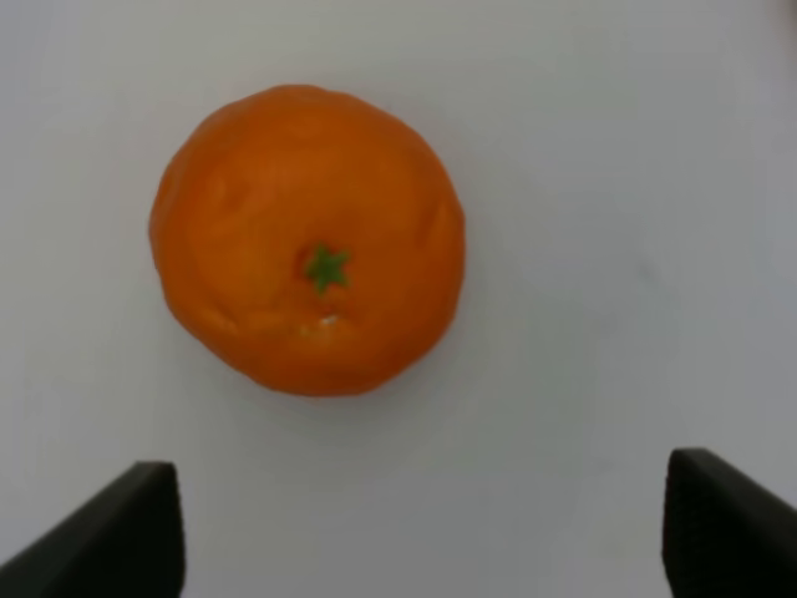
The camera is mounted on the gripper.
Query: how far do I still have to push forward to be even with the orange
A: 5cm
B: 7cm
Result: A: 5cm
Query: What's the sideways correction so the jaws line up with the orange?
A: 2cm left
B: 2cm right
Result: A: 2cm left
